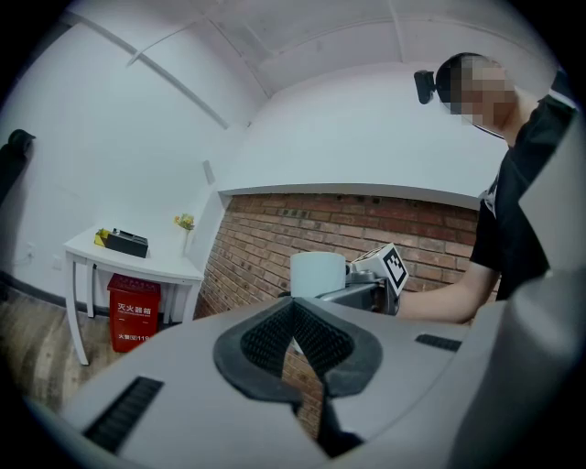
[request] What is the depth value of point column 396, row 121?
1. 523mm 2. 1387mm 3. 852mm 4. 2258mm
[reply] 1
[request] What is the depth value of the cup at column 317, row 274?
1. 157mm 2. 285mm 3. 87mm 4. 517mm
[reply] 1
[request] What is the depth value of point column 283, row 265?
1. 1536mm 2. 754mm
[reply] 2
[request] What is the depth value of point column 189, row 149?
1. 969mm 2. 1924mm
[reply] 1
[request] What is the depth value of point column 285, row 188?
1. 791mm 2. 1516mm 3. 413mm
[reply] 1
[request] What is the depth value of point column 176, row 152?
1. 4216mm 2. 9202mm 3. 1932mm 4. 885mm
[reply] 4
